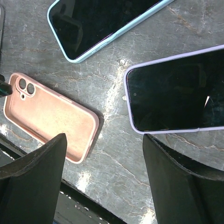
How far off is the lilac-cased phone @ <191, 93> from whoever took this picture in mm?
175 millimetres

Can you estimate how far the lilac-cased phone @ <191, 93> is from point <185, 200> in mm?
125 millimetres

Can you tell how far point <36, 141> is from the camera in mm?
275 millimetres

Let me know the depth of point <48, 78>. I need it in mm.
249 millimetres

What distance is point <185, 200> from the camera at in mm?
72 millimetres

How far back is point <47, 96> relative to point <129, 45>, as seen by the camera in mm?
48 millimetres

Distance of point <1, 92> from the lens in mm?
222 millimetres

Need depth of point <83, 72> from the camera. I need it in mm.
227 millimetres

